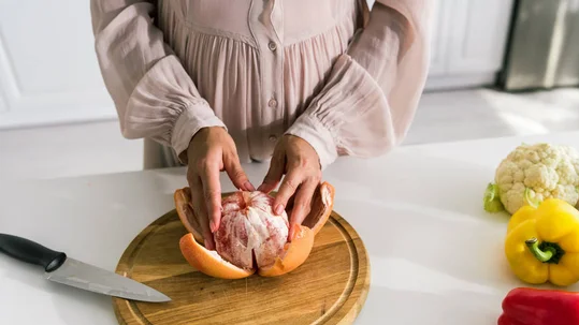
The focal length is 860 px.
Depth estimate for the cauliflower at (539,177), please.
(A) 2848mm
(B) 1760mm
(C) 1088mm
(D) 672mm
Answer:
(C) 1088mm
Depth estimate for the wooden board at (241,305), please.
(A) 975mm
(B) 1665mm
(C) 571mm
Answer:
(A) 975mm
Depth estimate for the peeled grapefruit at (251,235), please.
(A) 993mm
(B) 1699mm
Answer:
(A) 993mm
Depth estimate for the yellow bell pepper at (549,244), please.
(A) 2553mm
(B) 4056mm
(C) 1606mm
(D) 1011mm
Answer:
(D) 1011mm
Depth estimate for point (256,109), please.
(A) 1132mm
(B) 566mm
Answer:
(A) 1132mm
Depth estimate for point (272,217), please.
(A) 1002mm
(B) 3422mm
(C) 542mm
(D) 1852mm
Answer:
(A) 1002mm
